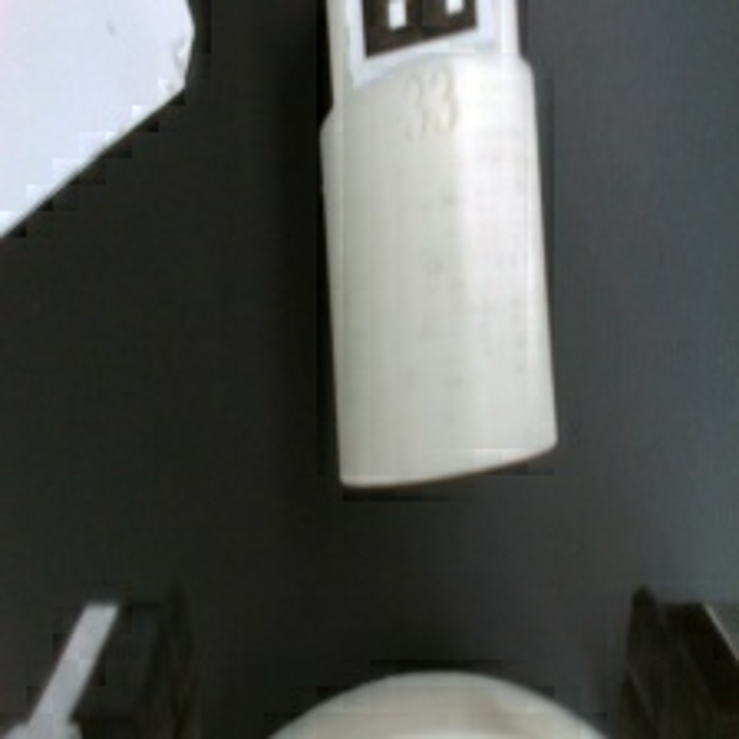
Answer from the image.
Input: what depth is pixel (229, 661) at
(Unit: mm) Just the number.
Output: 130
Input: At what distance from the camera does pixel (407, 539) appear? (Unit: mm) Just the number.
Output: 133
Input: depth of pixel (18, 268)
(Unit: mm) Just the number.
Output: 122
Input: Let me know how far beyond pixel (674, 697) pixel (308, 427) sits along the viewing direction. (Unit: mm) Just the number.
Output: 56
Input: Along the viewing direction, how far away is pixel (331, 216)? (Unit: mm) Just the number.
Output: 97
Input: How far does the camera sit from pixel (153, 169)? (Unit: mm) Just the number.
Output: 123
